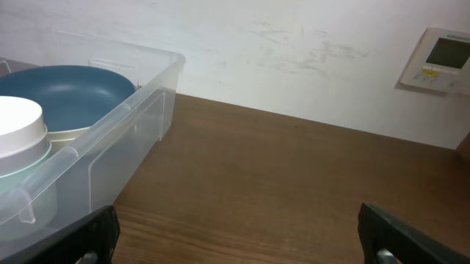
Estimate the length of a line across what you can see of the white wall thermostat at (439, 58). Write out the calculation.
True span ≈ 13.1 cm
Edges: (434, 90), (445, 30)
Apparent span = √((445 - 434)² + (90 - 30)²) = 61 px
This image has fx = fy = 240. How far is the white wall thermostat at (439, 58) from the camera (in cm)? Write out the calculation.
Distance from the camera = focal length · true span / apparent span = 240 · 13.1 / 61 = 51.5 cm
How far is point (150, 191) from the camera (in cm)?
32.3
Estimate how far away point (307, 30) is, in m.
0.533
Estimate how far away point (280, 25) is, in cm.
53.4
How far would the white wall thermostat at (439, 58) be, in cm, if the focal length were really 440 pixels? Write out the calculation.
Distance from the camera = focal length · true span / apparent span = 440 · 13.1 / 61 = 94.5 cm
